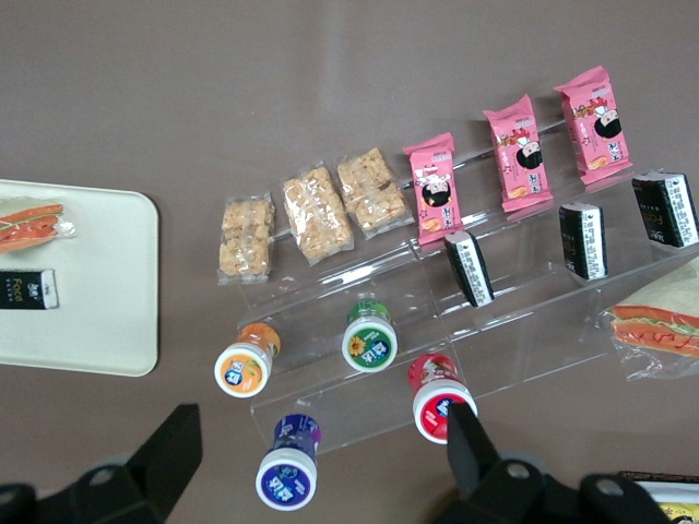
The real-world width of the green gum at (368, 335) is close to 5.3 centimeters.
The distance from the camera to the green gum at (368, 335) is 42.3 centimeters.
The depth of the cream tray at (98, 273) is 58.8 centimeters.
